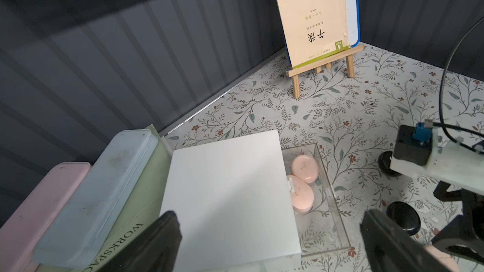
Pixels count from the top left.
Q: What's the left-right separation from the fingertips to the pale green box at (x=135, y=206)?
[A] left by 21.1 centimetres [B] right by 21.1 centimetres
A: [A]
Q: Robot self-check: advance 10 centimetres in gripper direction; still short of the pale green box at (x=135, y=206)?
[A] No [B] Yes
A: [B]
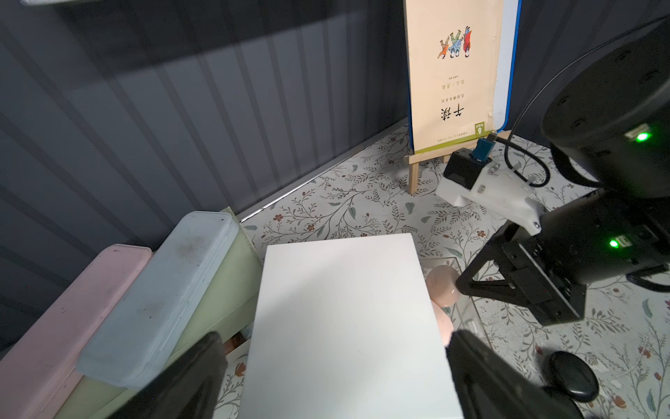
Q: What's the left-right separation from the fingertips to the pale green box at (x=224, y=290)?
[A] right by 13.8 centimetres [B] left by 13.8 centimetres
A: [B]
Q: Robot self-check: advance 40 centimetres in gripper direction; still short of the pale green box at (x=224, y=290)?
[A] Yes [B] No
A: [B]
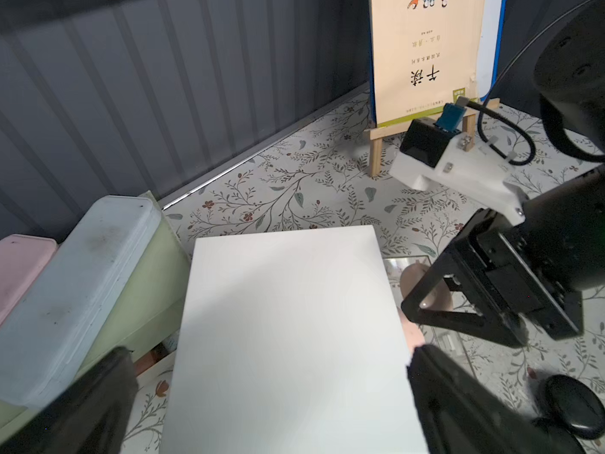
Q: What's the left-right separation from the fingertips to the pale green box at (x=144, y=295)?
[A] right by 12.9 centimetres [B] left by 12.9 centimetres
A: [B]
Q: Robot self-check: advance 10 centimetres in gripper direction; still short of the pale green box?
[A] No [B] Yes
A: [B]
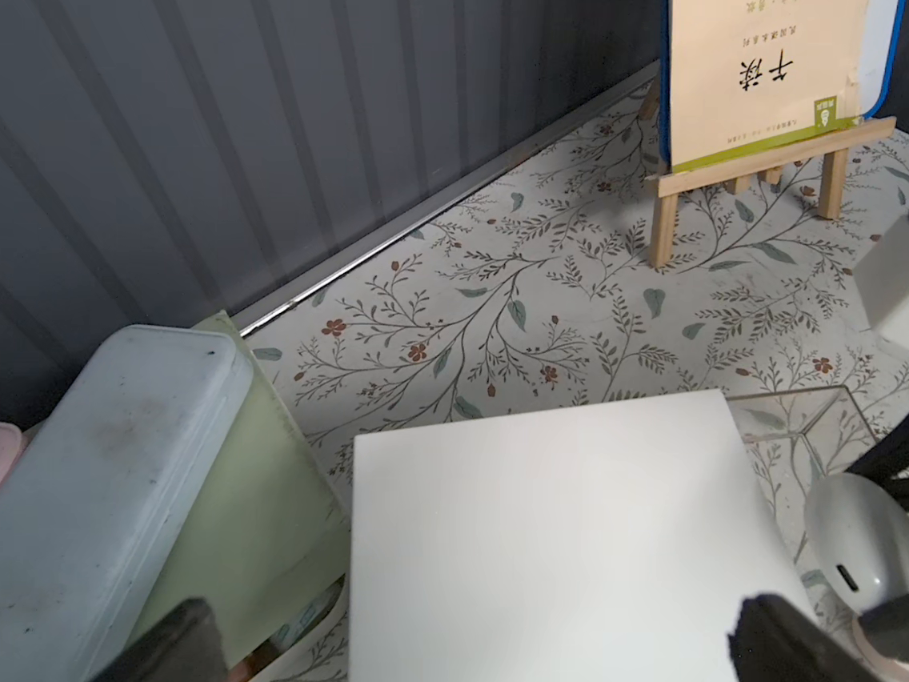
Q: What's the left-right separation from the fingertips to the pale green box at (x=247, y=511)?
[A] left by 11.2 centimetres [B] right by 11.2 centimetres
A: [A]
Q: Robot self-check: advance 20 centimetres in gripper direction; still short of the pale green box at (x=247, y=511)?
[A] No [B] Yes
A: [A]
